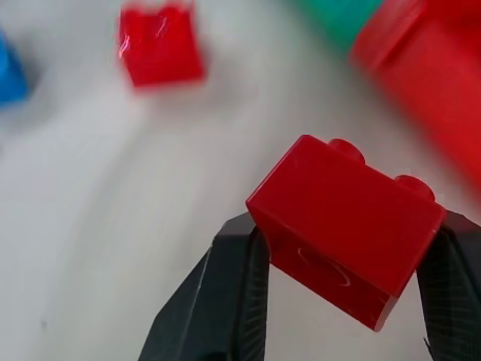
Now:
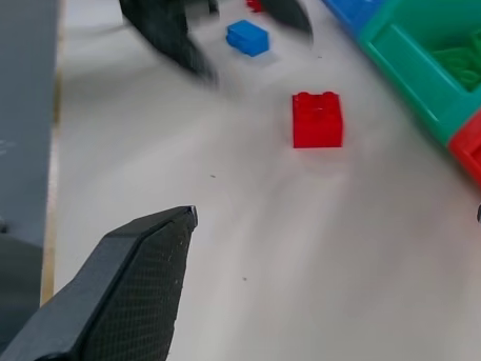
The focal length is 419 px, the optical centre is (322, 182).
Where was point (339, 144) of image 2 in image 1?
[199, 78]
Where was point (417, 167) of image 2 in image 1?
[314, 97]
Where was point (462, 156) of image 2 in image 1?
[370, 70]
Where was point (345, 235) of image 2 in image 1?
[211, 214]
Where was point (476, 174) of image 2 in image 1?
[393, 96]
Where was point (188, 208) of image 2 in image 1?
on the gripper
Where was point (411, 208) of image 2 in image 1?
hidden
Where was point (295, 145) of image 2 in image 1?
[134, 87]
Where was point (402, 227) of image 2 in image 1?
hidden
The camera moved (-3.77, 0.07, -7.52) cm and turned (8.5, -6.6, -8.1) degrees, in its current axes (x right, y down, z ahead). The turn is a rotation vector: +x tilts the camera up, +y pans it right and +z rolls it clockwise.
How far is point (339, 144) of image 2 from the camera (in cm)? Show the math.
In image 1: (199, 78)
Lens distortion: small
With the camera's turn undone = (199, 78) rotated by (-8.5, 6.6, 8.1) degrees = (263, 132)
Shift in x = 263 − 339 = -76 px
Pixels from centre = 263 − 322 = -59 px
Depth = (focal length × move right − pixels from centre × move ahead) ÷ shift = (419 × (-3.77) − (-59) × (-7.52)) ÷ (-76) = (-1579.63 − 443.68) ÷ (-76) = -2023.31 ÷ (-76) = 26.6 cm
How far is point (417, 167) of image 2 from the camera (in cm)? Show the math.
In image 1: (314, 97)
Lens distortion: small
With the camera's turn undone = (314, 97) rotated by (-8.5, 6.6, 8.1) degrees = (370, 163)
Shift in x = 370 − 417 = -47 px
Pixels from centre = 370 − 322 = 48 px
Depth = (focal length × move right − pixels from centre × move ahead) ÷ shift = (419 × (-3.77) − 48 × (-7.52)) ÷ (-47) = (-1579.63 − (-360.96)) ÷ (-47) = -1218.67 ÷ (-47) = 25.9 cm
